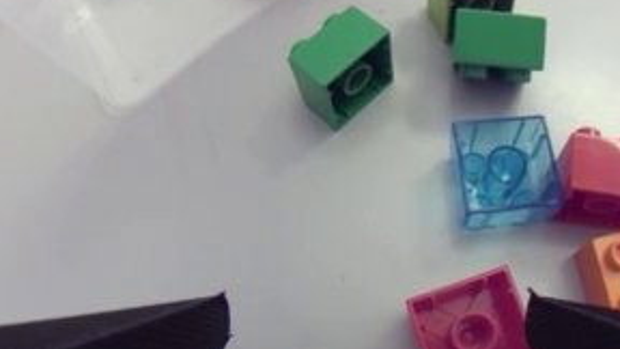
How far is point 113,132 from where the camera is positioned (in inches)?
8.15

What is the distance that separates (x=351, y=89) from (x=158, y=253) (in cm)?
9.5

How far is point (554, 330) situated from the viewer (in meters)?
0.09

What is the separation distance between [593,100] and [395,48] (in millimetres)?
84

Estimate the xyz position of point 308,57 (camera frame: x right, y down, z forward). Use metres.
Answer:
(-0.001, -0.040, 0.162)

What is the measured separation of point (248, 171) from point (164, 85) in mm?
63

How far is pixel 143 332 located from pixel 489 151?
11.7 cm

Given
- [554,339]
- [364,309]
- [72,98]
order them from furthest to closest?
[72,98], [364,309], [554,339]

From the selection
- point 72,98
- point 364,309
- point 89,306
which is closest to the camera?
point 364,309

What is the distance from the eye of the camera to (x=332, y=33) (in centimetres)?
16.4

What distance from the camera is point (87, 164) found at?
20.3 centimetres

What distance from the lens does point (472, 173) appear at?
0.15 m

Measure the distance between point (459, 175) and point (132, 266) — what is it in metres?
0.13

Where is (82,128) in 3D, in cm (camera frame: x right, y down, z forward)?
(-10.8, -2.2, 21.2)

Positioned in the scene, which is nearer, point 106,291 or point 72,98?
point 106,291

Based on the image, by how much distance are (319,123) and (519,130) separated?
0.247 feet

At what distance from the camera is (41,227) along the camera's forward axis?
19.6 cm

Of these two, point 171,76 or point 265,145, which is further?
point 171,76

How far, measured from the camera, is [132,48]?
0.19 metres

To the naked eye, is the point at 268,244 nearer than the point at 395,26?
Yes

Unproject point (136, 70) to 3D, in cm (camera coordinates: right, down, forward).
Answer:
(-7.9, -4.7, 20.7)

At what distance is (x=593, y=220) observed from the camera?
0.14m

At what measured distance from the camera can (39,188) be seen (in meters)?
0.20
